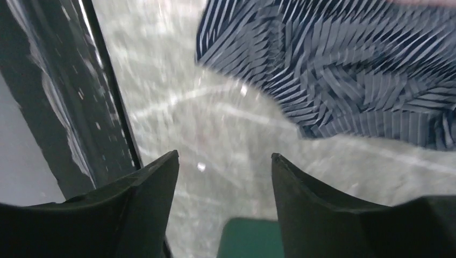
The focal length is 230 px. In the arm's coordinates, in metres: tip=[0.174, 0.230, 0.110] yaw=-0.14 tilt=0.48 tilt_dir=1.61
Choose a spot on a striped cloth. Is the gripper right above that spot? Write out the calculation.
Striped cloth: at (350, 59)
Spot straight below the gripper: (236, 106)
Gap right in the picture ≈ 0.102 m
Gap up in the picture ≈ 0.052 m
Picture right, in the arm's axes = (cos(yaw), sin(yaw)) = (cos(-0.14), sin(-0.14)) = (0.990, -0.140)
Picture up, in the arm's axes = (-sin(yaw), cos(yaw)) = (0.140, 0.990)
Move = gap right * picture right + gap up * picture up = 0.102 * (0.990, -0.140) + 0.052 * (0.140, 0.990) = (0.108, 0.037) m
New position = tip + move = (0.174, 0.230) + (0.108, 0.037) = (0.282, 0.267) m
Length of the move = sqrt(0.108^2 + 0.037^2) = 0.114 m
Lined up (within 0.02 m)? 0.114 >= 0.02, so no
